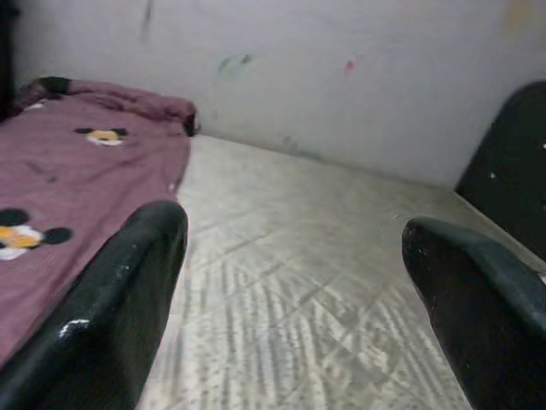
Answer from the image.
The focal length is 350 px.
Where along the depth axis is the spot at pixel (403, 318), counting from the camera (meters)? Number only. 0.718
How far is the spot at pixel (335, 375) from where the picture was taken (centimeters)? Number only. 54.3
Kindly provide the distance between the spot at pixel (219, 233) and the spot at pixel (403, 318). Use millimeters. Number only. 436
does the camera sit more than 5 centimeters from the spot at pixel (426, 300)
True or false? True
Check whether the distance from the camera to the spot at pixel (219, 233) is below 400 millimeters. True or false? False
